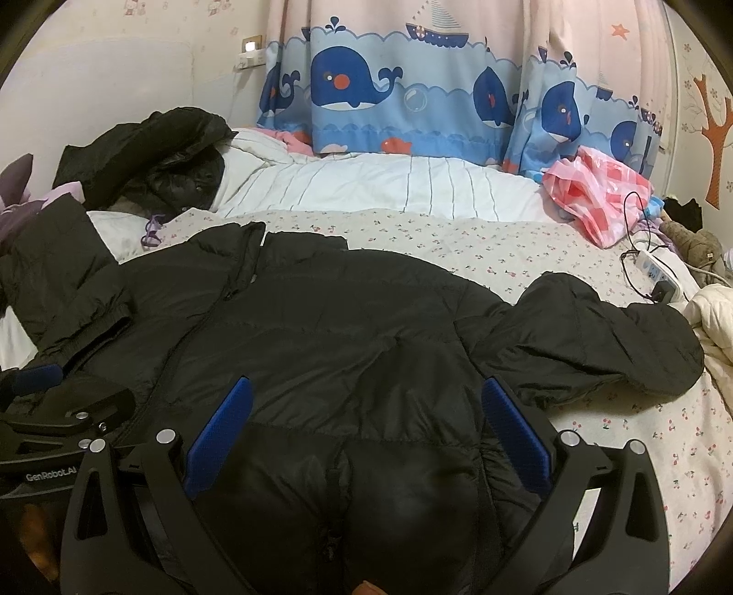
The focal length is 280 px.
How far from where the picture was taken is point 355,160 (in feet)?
2.77

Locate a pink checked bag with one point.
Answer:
[600,192]

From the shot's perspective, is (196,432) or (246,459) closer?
(196,432)

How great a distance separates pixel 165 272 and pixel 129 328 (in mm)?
128

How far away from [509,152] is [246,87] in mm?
1160

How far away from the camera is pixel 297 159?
906mm

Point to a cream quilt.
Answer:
[715,316]

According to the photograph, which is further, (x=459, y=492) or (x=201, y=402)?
(x=201, y=402)

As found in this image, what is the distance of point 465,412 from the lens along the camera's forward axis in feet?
0.54

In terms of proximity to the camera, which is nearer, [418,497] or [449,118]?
[418,497]

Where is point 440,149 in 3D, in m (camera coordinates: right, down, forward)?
(0.299, -0.570, 0.922)

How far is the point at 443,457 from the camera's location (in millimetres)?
145

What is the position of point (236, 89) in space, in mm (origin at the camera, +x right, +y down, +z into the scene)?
(-584, -976, 931)

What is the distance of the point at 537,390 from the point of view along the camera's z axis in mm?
161

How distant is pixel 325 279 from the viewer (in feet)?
1.13

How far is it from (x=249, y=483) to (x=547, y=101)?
3.837 feet

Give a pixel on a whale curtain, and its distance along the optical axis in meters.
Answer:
[412,101], 0.829 meters

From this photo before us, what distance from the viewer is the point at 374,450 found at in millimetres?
156

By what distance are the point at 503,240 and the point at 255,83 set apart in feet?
4.01

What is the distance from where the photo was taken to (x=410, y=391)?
0.18 m
